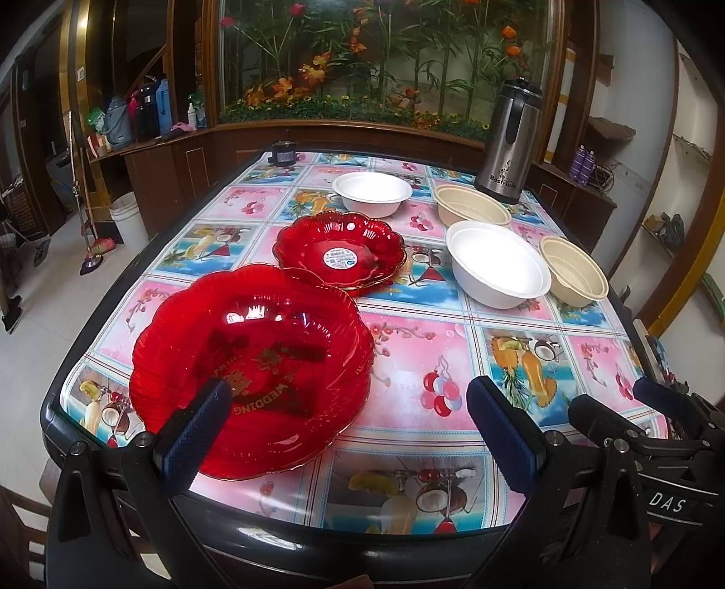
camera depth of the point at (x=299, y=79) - 106.1 cm.
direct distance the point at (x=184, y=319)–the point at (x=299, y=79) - 137.3 cm.
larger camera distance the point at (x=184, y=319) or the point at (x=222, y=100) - The point at (x=222, y=100).
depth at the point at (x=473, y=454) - 18.8 cm.
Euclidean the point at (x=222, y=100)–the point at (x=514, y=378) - 171.2 cm.
